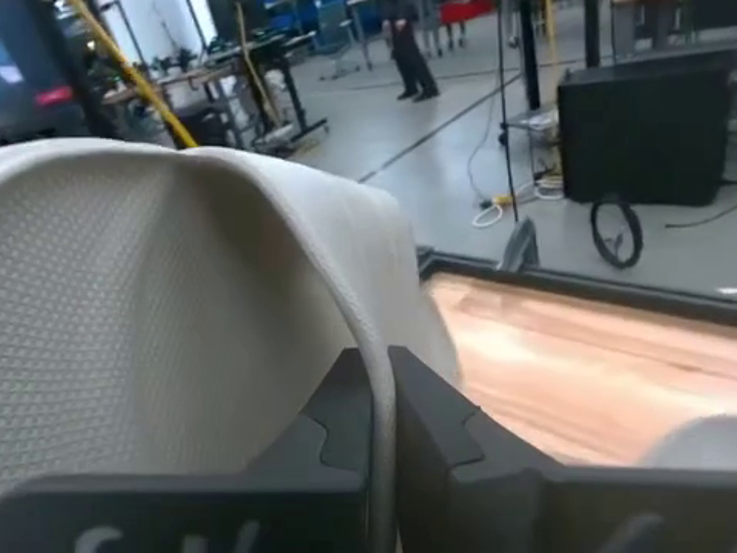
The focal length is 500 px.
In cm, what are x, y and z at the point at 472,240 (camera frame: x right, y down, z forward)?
(49.2, -17.3, 243.7)

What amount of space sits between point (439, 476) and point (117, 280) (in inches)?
3.43

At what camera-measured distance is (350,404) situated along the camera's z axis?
7.7 centimetres

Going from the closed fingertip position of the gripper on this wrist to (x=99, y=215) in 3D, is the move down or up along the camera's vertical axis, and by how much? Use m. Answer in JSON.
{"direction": "up", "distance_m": 0.033}

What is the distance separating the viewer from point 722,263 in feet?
6.125

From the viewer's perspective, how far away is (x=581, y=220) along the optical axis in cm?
233.6

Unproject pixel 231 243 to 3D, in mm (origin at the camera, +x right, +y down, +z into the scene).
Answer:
(-36, -9, 128)

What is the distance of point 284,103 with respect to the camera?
4.801 metres

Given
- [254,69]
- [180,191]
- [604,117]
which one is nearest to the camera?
[180,191]

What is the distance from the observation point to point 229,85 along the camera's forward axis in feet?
14.621

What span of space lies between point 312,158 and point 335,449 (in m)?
4.112

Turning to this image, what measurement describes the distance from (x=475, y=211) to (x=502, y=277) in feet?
6.993

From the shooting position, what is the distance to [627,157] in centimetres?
222.8

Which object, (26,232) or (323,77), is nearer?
(26,232)

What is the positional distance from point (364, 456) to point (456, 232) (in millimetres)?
2517

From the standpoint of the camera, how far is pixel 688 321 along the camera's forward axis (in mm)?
471

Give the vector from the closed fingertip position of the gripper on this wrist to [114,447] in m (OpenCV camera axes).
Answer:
(-0.061, 0.021, 0.001)

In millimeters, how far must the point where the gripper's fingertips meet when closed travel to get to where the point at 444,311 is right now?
473

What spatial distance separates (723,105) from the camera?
198.7 cm

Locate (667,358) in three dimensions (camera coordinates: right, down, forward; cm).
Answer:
(25.3, 7.0, 44.0)

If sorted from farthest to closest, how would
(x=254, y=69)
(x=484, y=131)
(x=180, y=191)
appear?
(x=254, y=69) > (x=484, y=131) > (x=180, y=191)

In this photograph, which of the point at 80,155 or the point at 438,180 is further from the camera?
the point at 438,180

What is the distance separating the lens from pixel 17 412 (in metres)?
0.095

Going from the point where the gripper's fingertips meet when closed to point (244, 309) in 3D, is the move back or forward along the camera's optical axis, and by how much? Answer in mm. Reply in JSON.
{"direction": "forward", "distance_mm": 24}

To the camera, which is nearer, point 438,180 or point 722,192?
point 722,192

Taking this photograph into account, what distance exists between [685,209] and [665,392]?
2.146m

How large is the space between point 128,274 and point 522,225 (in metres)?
0.552
